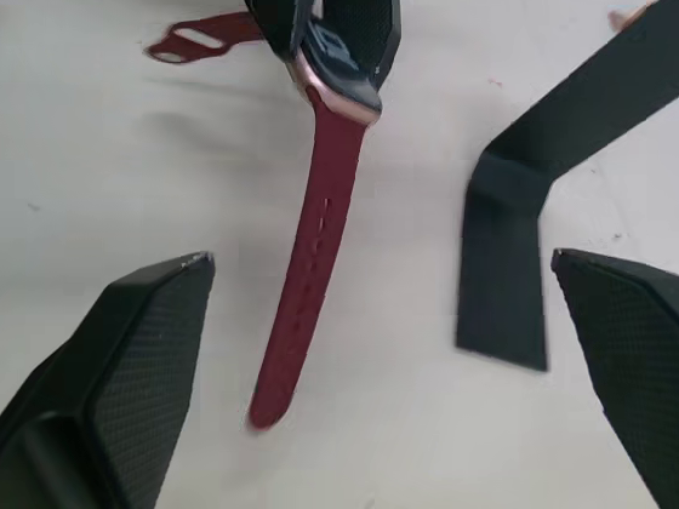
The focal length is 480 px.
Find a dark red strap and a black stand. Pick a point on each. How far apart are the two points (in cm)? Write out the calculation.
Dark red strap: at (337, 133), depth: about 13.8 cm
Black stand: at (642, 73), depth: about 21.8 cm
Gap across the image: about 14.9 cm
Depth gap = 21.8 - 13.8 = 8.0 cm
Straight-line distance = sqrt(gap across the image^2 + depth gap^2) = sqrt(14.9^2 + 8.0^2) = 16.9 cm
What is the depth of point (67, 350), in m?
0.063
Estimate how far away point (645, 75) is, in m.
0.219
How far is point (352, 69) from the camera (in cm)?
15.1
